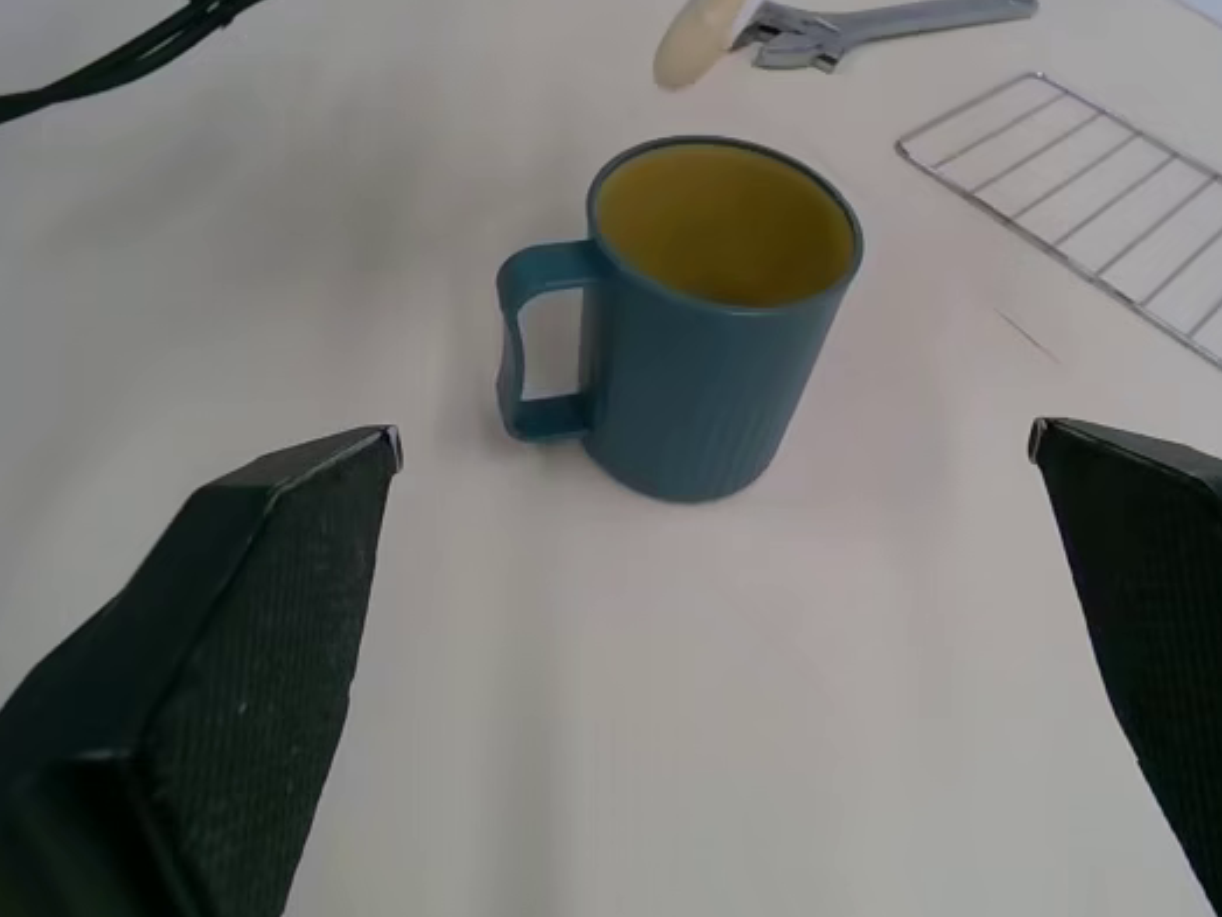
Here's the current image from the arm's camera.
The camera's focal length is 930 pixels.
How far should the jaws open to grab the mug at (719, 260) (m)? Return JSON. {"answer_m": 0.088}
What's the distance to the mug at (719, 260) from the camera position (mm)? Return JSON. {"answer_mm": 308}
